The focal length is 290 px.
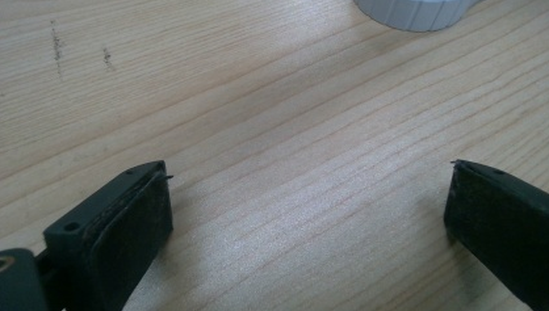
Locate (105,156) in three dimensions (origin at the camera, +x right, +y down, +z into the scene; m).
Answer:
(-0.064, 0.000, 0.109)

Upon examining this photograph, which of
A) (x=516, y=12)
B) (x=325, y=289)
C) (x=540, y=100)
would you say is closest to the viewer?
(x=325, y=289)

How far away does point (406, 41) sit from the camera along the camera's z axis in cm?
13.3

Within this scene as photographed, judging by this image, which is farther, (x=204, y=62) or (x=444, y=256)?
(x=204, y=62)

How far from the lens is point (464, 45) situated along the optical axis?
0.431 ft

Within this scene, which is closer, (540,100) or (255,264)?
(255,264)

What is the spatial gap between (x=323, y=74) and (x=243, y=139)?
0.154 ft

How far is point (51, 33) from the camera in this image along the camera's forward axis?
139mm

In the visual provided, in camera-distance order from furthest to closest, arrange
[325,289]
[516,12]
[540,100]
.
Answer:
[516,12] > [540,100] > [325,289]

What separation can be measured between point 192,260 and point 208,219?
14mm

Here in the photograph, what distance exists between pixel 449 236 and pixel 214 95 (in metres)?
0.102

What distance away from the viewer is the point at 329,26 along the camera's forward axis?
138 millimetres

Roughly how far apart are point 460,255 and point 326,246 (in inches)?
1.69

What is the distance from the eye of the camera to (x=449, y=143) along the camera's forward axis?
0.356ft

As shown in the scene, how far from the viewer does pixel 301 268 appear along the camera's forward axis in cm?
9.0

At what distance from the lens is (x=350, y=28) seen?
0.137m

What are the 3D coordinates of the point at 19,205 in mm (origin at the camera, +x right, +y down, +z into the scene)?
(-90, 18, 101)

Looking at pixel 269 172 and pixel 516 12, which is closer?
pixel 269 172

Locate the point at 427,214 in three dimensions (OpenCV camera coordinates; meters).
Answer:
(0.052, 0.020, 0.097)

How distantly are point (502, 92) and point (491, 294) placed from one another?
0.082 meters

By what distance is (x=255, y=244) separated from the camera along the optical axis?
0.307 ft

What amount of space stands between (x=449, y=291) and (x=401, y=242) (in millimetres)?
19

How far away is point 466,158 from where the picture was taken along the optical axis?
106mm
